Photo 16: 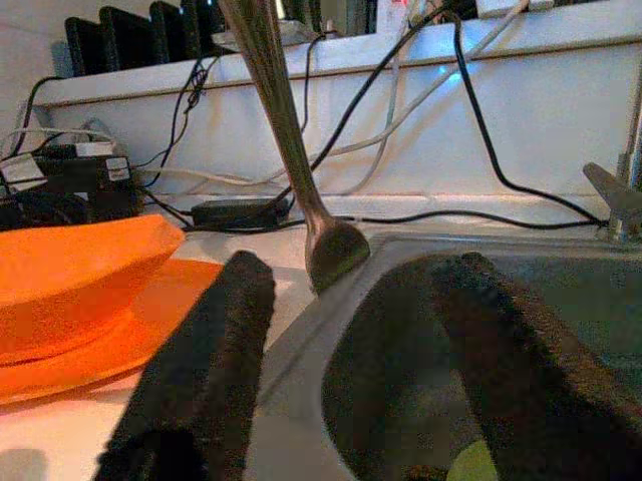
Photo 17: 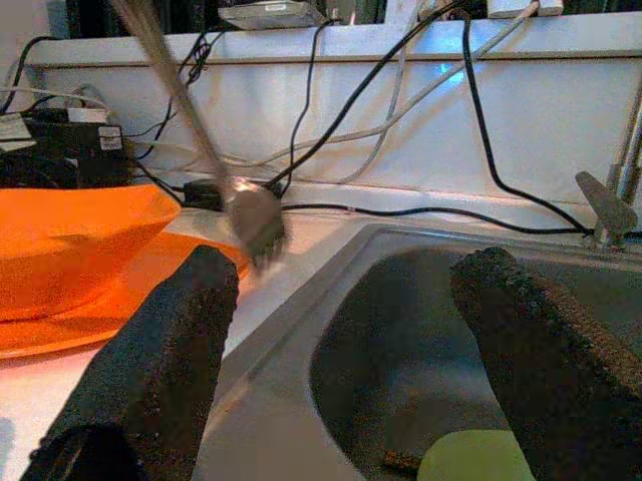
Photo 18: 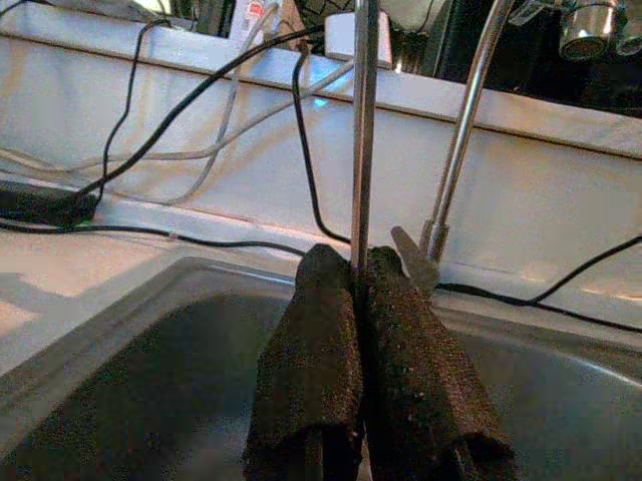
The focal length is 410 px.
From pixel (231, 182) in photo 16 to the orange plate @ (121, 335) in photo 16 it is 0.37 m.
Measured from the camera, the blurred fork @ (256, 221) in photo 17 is 0.19 m away.
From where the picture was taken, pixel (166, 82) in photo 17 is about 0.14 m away.
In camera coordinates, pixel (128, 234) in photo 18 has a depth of 0.48 m.
